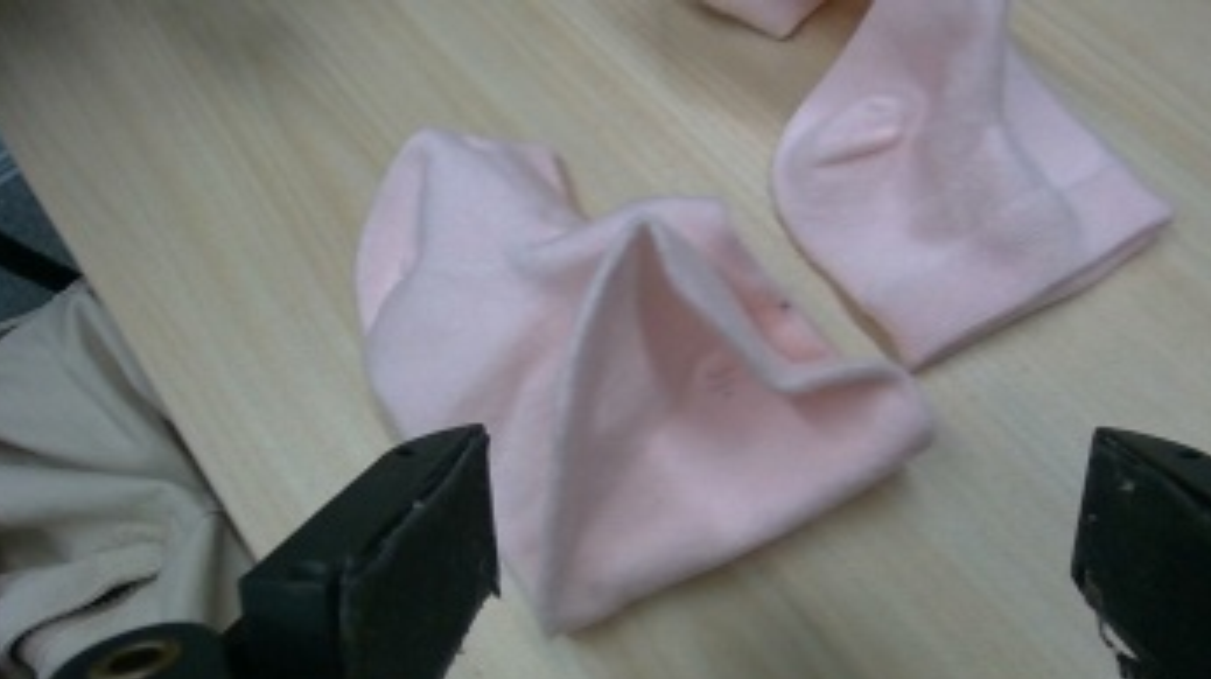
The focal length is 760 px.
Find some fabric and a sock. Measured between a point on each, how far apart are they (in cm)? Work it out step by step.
Fabric: at (603, 337), depth ≈ 13.2 cm
Sock: at (960, 201), depth ≈ 15.9 cm
Difference across the image ≈ 7.7 cm
Depth difference = 15.9 - 13.2 = 2.7 cm
Distance = √(difference across the image² + depth difference²) = √(7.7² + 2.7²) = 8.2 cm
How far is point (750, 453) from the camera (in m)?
0.15
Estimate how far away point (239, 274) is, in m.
0.18
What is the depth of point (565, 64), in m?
0.20
